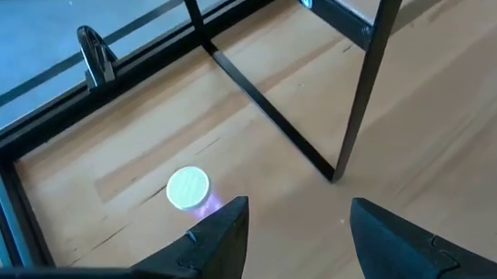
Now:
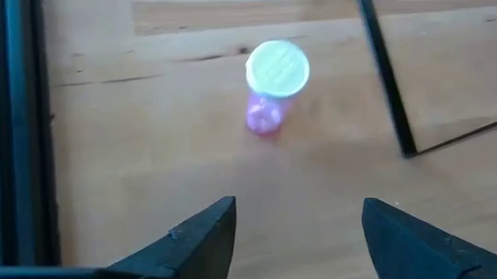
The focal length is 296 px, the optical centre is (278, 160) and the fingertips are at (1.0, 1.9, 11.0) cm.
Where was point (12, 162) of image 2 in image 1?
out of view
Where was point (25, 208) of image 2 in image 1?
out of view
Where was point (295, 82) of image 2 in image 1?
[201, 189]
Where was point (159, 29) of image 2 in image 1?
[118, 190]
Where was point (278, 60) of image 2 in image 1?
[185, 182]
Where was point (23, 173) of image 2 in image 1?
out of view
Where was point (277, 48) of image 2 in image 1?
[181, 175]
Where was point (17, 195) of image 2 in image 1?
out of view
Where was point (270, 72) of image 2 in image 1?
[183, 193]
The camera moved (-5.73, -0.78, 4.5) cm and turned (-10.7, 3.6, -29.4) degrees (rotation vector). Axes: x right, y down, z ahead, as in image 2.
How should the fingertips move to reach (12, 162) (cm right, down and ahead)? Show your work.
In image 1: out of view, so can't triangulate
Depth ≈ 14.5 cm
Right of the camera ≈ -13.2 cm
Down from the camera ≈ 0.1 cm
Offset = (right, down, depth) − fingertips = (-13.2, 0.1, 14.5) − (1.0, 1.9, 11.0) = (-14.2, -1.8, 3.5) cm
Between the fingers? no
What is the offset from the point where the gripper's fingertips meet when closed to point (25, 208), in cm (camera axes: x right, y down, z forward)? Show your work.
In image 1: out of view, so can't triangulate
Depth ≈ 14.2 cm
Right of the camera ≈ -12.3 cm
Down from the camera ≈ 2.3 cm
Offset = (right, down, depth) − fingertips = (-12.3, 2.3, 14.2) − (1.0, 1.9, 11.0) = (-13.3, 0.4, 3.2) cm
Between the fingers? no
